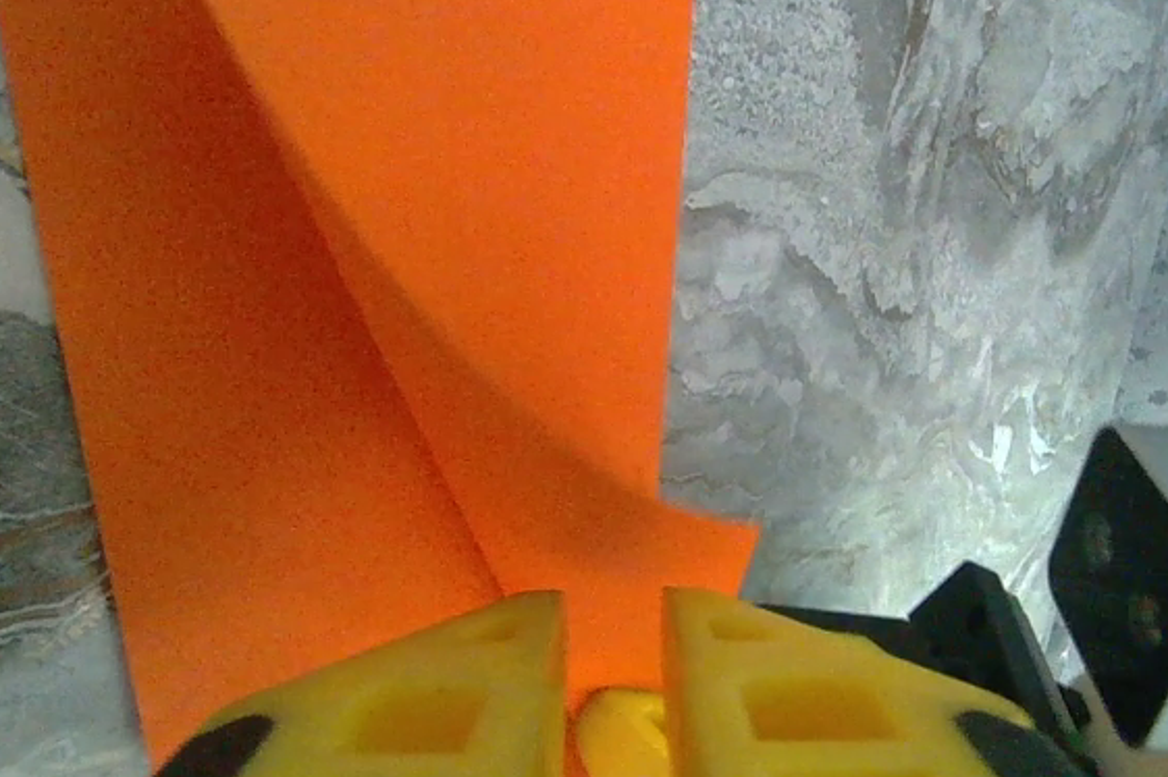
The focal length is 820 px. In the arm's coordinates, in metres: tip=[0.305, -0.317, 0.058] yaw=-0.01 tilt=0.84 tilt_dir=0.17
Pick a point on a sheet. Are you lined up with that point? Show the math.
Sheet: pixel (381, 244)
Going straight down, the gripper lands at: (415, 517)
Gap right in the image ≈ 0.000 m
Gap up in the image ≈ 0.040 m
Image right, in the arm's axes = (cos(yaw), sin(yaw)) = (cos(-0.01), sin(-0.01)) = (1.000, -0.010)
Image up, in the arm's axes = (-sin(yaw), cos(yaw)) = (0.010, 1.000)
Move = gap right · image right + gap up · image up = 0.000 · (1.000, -0.010) + 0.040 · (0.010, 1.000) = (0.000, 0.040) m
Goal = tip + move = (0.305, -0.317) + (0.000, 0.040) = (0.305, -0.277) m
Distance to move = √(0.000² + 0.040²) = 0.040 m
Lined up (within 0.02 m)? 0.040 ≥ 0.02, so no
